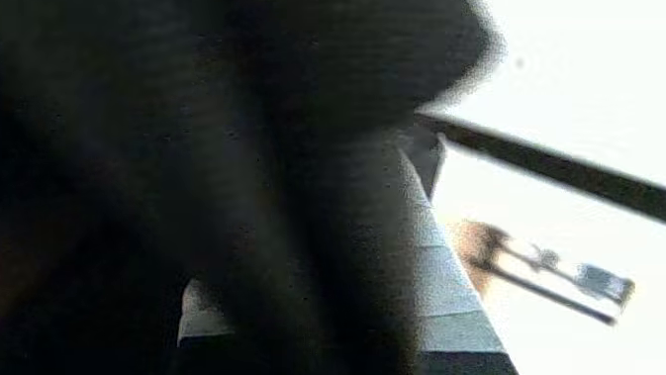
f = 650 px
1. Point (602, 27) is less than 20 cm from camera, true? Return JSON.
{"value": false}
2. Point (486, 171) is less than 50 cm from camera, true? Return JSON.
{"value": false}
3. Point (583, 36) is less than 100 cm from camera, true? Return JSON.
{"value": true}
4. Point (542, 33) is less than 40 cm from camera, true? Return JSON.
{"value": false}
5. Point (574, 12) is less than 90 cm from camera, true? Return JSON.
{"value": true}
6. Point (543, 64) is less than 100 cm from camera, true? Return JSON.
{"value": true}
